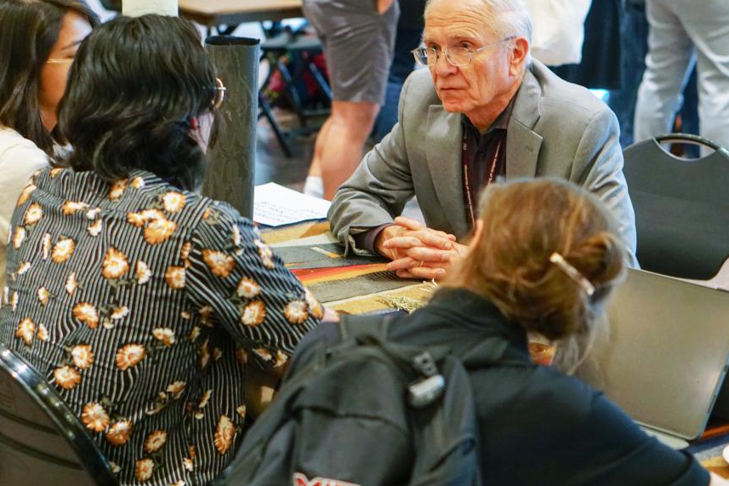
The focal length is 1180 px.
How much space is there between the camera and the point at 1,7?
7.19 feet

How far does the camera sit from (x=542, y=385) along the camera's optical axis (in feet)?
4.19

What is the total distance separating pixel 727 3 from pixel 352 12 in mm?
1522

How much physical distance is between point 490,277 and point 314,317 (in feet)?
1.43

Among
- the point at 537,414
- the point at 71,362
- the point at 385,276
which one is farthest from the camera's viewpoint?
the point at 385,276

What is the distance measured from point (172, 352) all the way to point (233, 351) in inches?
4.9

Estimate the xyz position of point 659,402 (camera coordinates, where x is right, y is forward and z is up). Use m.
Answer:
(0.43, 1.72, -0.23)

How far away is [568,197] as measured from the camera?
4.38ft

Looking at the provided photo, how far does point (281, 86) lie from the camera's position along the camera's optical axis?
6518 mm

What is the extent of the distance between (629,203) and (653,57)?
2887 millimetres

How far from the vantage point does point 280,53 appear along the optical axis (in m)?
6.00

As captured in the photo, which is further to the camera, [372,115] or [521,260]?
[372,115]

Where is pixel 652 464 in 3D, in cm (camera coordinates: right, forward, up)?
(32, 130, -24)

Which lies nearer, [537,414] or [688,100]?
[537,414]

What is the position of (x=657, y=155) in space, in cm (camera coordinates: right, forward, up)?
(67, 268, 20)

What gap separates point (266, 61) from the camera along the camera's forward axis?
723 centimetres

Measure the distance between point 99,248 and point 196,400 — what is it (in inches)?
10.6

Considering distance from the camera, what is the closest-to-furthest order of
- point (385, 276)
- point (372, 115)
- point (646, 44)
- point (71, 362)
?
point (71, 362) → point (385, 276) → point (372, 115) → point (646, 44)

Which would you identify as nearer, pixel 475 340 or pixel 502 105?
pixel 475 340

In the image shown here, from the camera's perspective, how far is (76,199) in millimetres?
1733

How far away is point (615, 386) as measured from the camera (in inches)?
68.8

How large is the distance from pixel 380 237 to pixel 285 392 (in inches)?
42.8

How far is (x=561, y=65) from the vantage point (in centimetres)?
399
